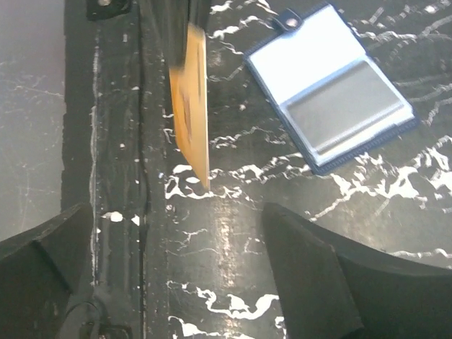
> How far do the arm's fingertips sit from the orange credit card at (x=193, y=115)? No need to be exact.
0.05m
